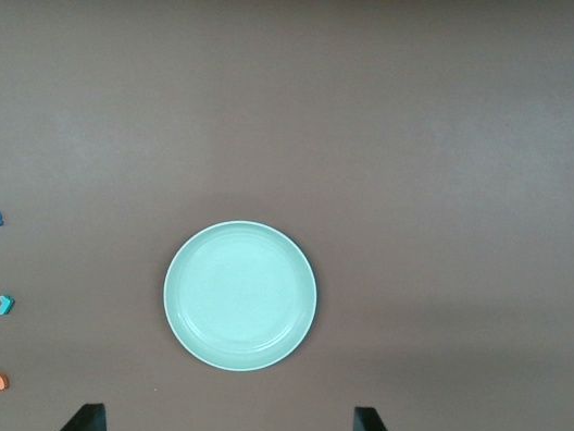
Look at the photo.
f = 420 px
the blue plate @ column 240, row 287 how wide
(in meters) To fit around the blue plate @ column 240, row 287, the fingers should spread 0.198 m.
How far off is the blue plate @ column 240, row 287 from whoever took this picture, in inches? The depth of the blue plate @ column 240, row 287 is 22.3 in.
